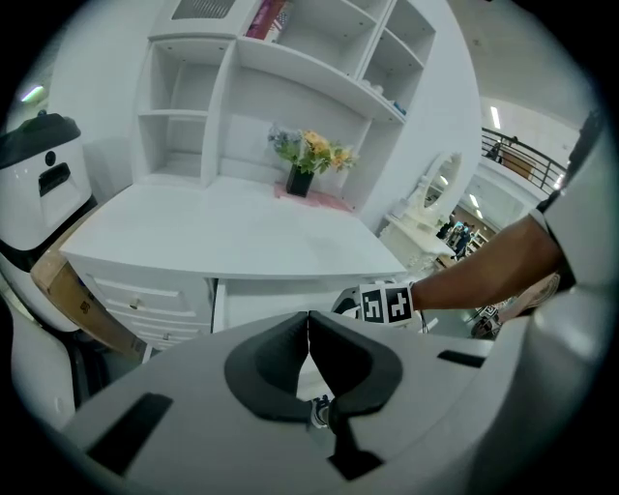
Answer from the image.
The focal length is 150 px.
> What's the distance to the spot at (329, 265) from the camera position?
35 cm
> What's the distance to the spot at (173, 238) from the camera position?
24 cm
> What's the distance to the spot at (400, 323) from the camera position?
18 cm
